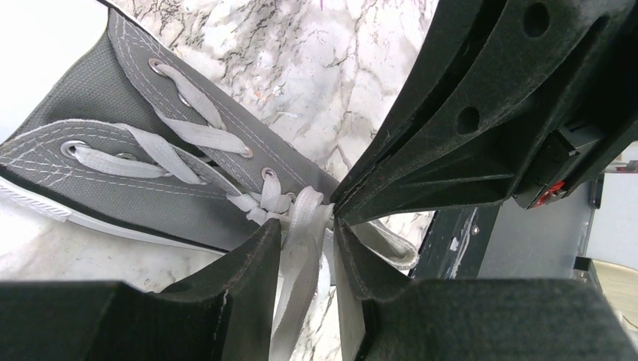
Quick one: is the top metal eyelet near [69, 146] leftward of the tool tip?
yes
